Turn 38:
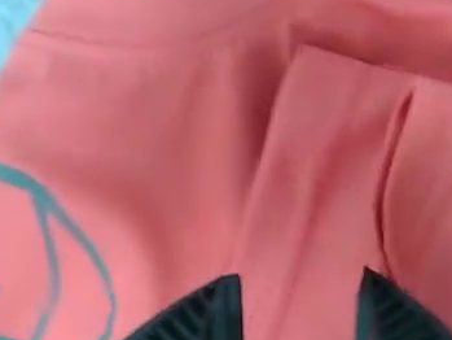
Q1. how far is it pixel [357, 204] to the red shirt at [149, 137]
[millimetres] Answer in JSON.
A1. {"value_mm": 62}

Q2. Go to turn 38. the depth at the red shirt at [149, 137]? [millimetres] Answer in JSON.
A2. {"value_mm": 169}

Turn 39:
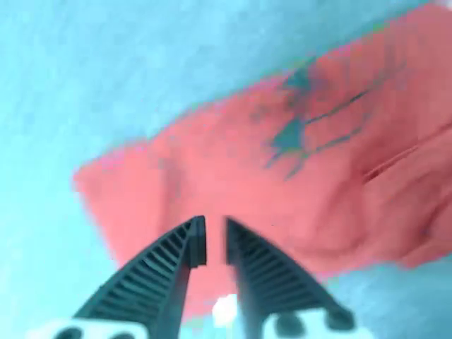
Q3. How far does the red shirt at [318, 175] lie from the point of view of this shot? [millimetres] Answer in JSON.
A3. {"value_mm": 225}

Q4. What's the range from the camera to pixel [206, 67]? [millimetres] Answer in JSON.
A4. {"value_mm": 243}

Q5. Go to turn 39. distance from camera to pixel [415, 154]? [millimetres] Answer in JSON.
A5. {"value_mm": 210}

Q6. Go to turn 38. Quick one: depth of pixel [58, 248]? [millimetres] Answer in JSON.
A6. {"value_mm": 178}

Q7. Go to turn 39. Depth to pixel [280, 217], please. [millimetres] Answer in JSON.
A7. {"value_mm": 234}

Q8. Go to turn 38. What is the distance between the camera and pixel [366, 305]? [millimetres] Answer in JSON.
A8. {"value_mm": 118}

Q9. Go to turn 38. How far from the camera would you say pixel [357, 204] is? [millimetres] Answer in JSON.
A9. {"value_mm": 148}

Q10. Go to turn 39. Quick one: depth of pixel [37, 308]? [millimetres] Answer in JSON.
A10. {"value_mm": 292}

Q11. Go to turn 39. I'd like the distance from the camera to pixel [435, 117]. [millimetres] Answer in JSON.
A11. {"value_mm": 206}

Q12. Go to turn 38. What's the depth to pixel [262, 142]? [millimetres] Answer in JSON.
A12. {"value_mm": 160}

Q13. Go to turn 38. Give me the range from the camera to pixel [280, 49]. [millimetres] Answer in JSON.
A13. {"value_mm": 159}

